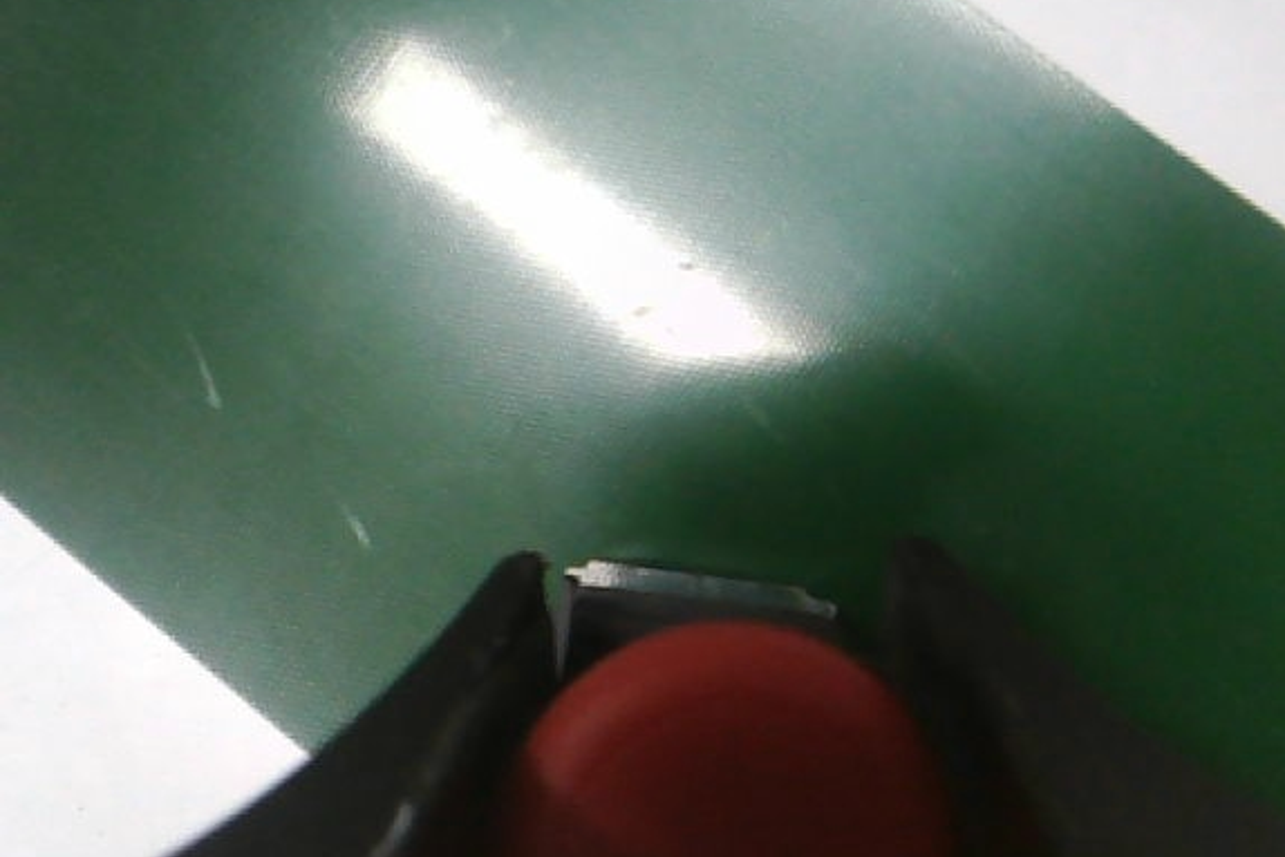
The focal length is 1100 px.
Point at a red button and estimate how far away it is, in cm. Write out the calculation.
Position in the image: (728, 757)
Edges: (518, 759), (934, 759)
Span in the image = 934 - 518 = 416 px
Physical span ≈ 3.3 cm
Distance from the camera = focal length × physical span / span in the image = 1100 × 3.3 / 416 = 8.7 cm
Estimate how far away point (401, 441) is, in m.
0.17
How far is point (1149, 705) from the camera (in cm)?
15.7
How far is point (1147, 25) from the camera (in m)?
0.23
